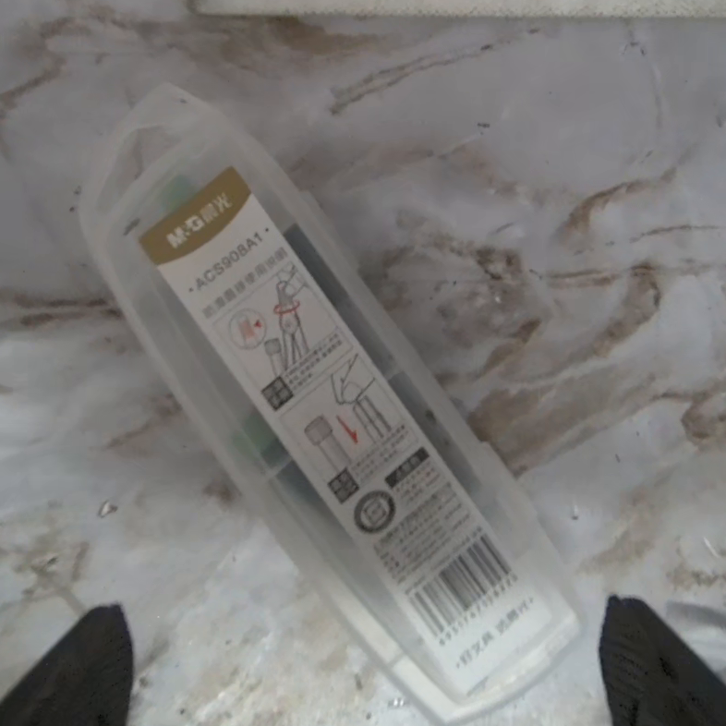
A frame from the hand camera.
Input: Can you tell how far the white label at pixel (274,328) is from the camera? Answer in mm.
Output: 129 mm
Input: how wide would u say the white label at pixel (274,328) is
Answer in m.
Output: 0.024 m
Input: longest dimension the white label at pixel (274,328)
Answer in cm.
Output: 11.1 cm
